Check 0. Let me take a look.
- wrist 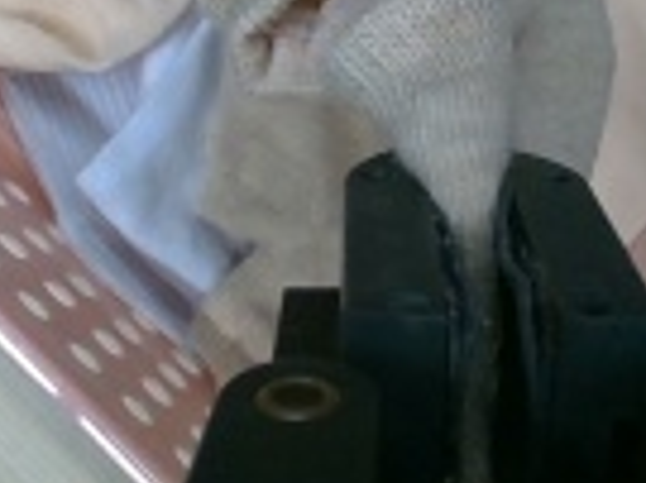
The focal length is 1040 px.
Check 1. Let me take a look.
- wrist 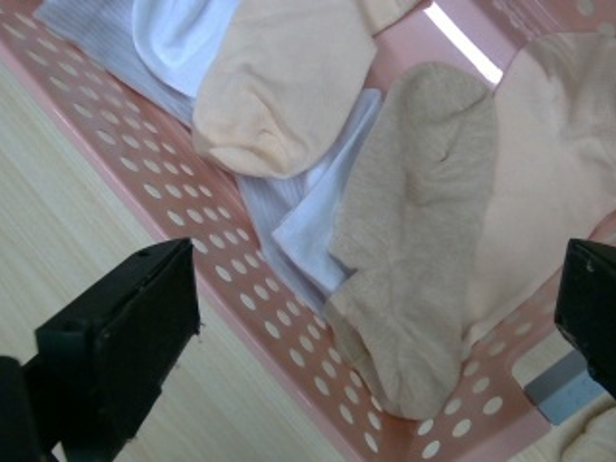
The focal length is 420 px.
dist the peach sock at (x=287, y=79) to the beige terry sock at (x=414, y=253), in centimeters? 10.6
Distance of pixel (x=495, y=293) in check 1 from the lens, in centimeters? 20.6
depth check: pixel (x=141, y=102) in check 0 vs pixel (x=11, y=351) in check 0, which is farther pixel (x=141, y=102) in check 0
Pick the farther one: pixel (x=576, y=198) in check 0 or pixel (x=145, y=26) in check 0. pixel (x=145, y=26) in check 0
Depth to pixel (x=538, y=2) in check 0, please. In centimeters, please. 12.9
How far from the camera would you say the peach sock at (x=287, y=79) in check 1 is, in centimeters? 20.9
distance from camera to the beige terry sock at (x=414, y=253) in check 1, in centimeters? 19.6
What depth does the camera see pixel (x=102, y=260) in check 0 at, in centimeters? 25.8
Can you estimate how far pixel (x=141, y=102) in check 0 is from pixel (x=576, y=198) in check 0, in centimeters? 16.2
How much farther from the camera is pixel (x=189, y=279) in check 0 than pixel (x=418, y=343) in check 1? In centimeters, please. 6.9
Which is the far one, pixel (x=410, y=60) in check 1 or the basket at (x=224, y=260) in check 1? pixel (x=410, y=60) in check 1
